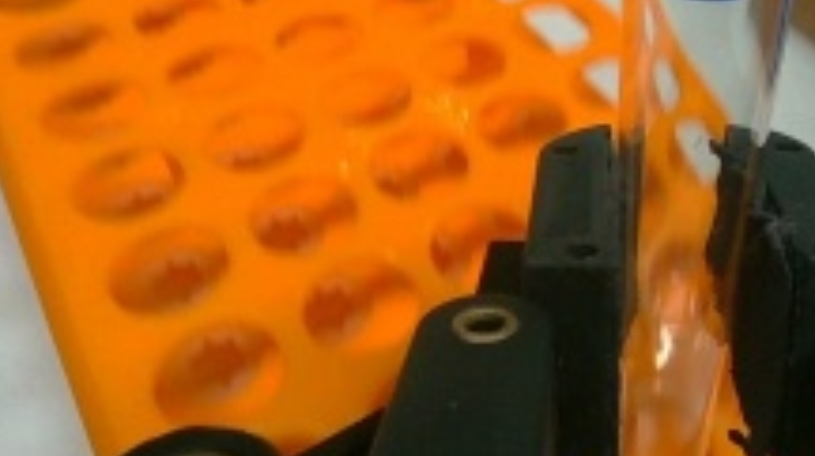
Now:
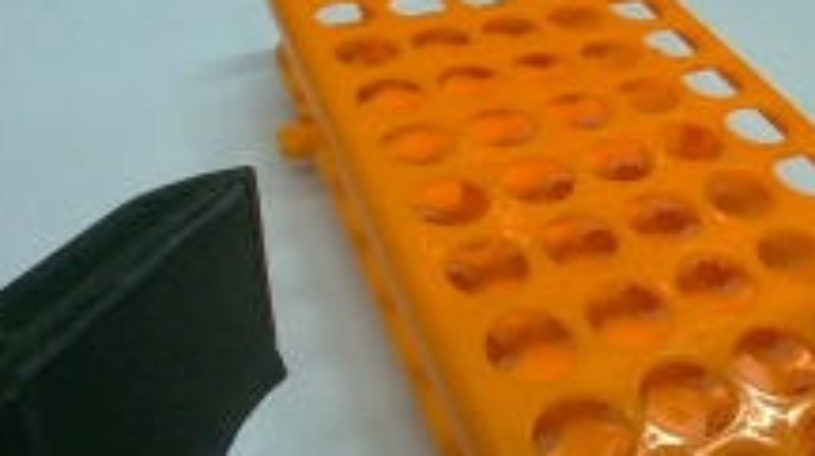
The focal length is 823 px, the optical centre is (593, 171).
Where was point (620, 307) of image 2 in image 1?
[361, 295]
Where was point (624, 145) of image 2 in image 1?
[376, 76]
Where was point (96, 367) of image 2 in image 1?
on the gripper
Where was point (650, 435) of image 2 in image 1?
out of view
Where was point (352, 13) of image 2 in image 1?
out of view
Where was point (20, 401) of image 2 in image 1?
on the gripper
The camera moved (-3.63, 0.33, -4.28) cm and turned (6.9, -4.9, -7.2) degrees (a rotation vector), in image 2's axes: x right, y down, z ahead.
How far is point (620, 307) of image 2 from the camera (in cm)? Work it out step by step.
Same point in image 1: (361, 295)
Lens distortion: small
Without the rotation = (361, 295) rotated by (-6.9, 4.9, 7.2) degrees = (411, 369)
Shift in x = 411 - 620 = -209 px
Pixels from centre = 411 - 593 = -182 px
Depth = (focal length × move right - pixels from centre × move ahead) / shift = (823 × (-3.63) - (-182) × (-4.28)) / (-209) = (-2987.49 - 778.96) / (-209) = -3766.45 / (-209) = 18.0 cm
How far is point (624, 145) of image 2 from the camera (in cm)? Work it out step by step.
Same point in image 1: (376, 76)
Lens distortion: small
Without the rotation = (376, 76) rotated by (-6.9, 4.9, 7.2) degrees = (458, 155)
Shift in x = 458 - 624 = -166 px
Pixels from centre = 458 - 593 = -135 px
Depth = (focal length × move right - pixels from centre × move ahead) / shift = (823 × (-3.63) - (-135) × (-4.28)) / (-166) = (-2987.49 - 577.8) / (-166) = -3565.29 / (-166) = 21.5 cm
